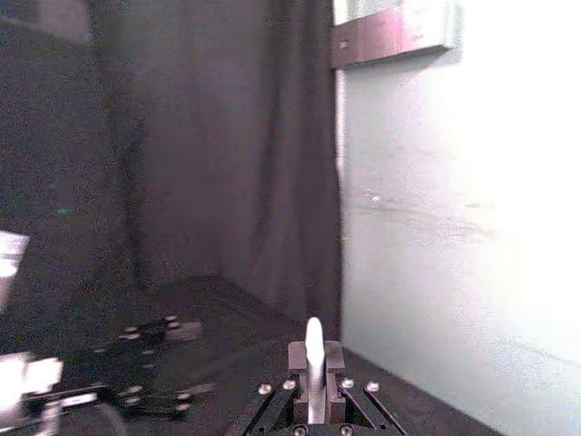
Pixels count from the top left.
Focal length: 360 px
Which is at less depth: pixel (298, 103) or pixel (411, 84)?
Pixel (411, 84)
Which is at less depth: pixel (300, 243) or pixel (454, 289)?
Pixel (454, 289)
Which is at less depth: pixel (99, 43) or pixel (241, 275)?
Pixel (99, 43)
Please determine how far apart pixel (411, 84) and pixel (298, 103) are.
Approx. 0.251m
Estimate the distance between the camera and pixel (114, 238).
Approx. 0.736m
